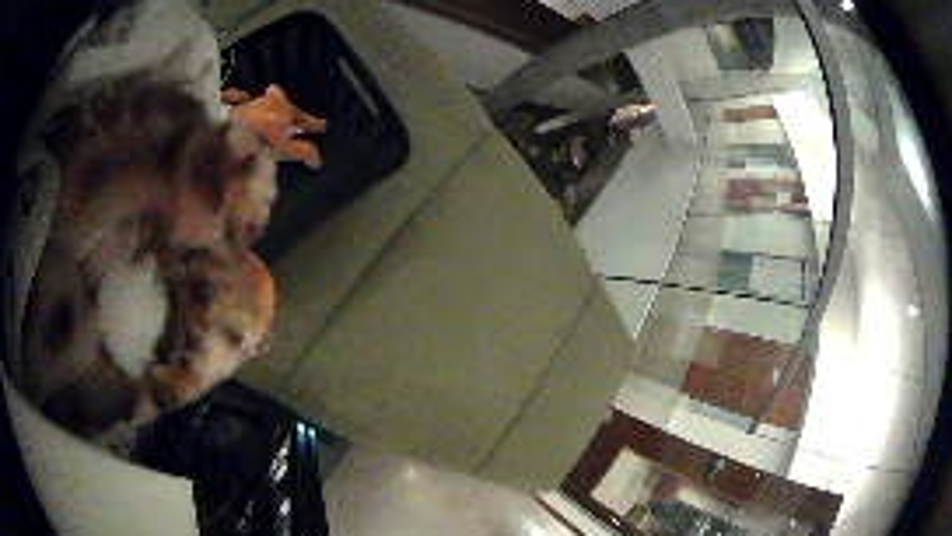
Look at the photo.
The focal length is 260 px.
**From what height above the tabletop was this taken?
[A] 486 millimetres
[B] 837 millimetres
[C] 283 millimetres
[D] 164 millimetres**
A

